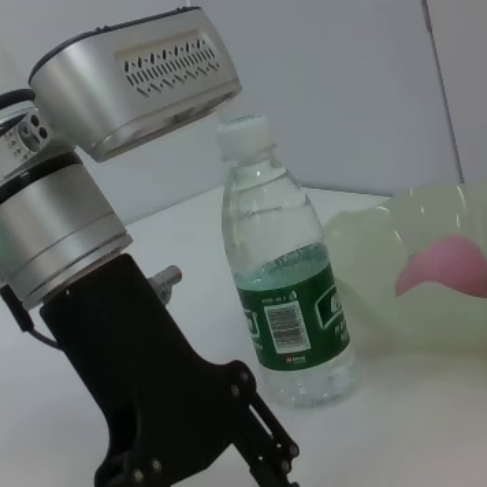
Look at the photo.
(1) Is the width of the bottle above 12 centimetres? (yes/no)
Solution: no
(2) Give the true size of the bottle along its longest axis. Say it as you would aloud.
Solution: eighteen centimetres
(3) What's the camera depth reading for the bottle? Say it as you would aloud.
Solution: forty-eight centimetres
